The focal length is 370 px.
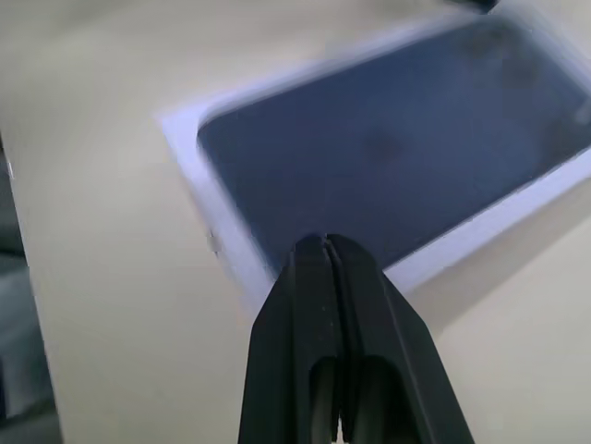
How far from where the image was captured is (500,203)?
13.1 cm

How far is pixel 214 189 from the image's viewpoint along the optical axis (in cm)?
11.3

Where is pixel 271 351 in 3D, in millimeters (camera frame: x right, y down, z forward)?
(-3, 22, 60)

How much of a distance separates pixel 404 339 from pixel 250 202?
0.211ft

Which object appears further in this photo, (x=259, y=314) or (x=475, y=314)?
(x=475, y=314)

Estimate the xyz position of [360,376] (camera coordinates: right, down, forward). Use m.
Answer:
(0.011, 0.025, 0.059)

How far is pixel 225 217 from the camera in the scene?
0.109m

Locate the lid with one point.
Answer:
[369,148]

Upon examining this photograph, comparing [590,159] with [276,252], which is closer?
[276,252]

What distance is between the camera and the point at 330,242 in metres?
0.085

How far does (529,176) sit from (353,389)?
118mm

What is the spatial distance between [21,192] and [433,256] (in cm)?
18.3

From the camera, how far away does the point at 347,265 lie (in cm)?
7.4

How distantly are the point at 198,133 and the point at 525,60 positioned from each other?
14.8cm

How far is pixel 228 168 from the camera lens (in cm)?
11.6

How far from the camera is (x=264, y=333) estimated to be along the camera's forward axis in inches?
2.52

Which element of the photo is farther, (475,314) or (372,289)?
(475,314)

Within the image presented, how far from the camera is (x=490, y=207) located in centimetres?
12.9
